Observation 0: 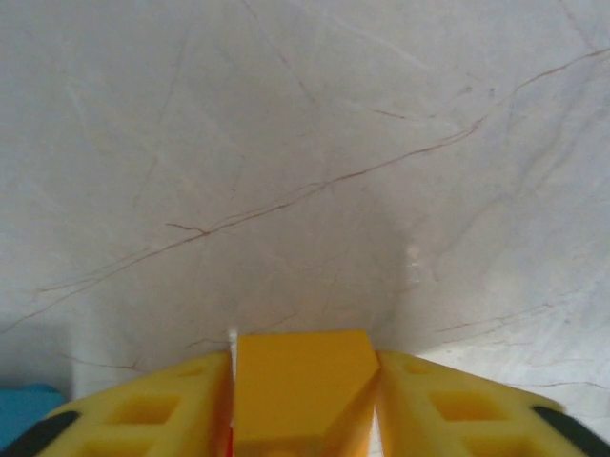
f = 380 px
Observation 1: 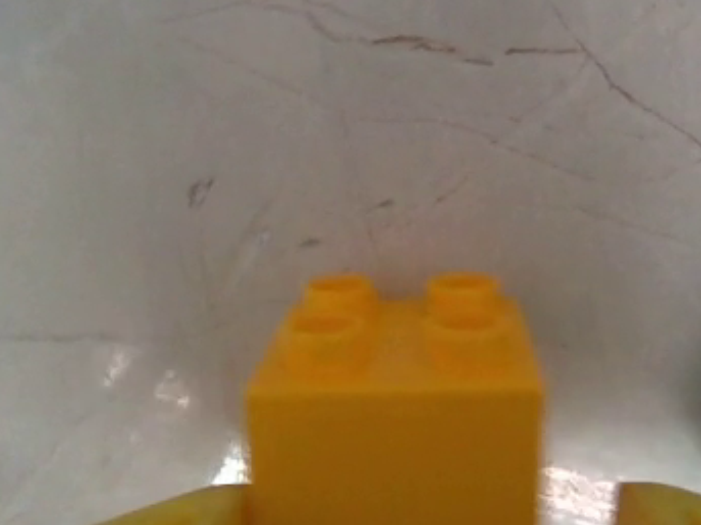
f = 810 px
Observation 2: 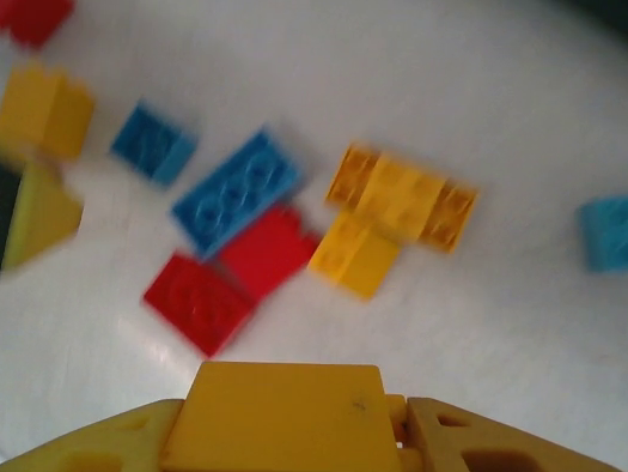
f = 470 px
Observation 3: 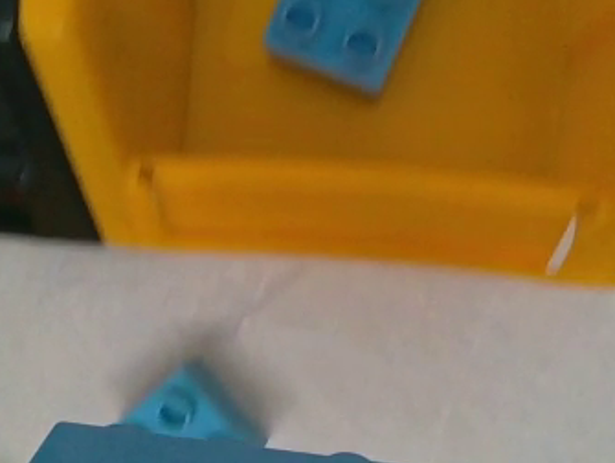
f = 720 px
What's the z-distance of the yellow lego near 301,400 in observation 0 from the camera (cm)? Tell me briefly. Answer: Roughly 7.1 cm.
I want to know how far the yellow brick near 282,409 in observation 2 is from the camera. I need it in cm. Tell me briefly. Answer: Close to 8.0 cm.
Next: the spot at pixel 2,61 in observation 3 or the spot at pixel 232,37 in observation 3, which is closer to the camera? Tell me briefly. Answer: The closer one is the spot at pixel 2,61 in observation 3.
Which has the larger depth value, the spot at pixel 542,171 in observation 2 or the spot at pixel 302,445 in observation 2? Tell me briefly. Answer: I'd go with the spot at pixel 542,171 in observation 2.
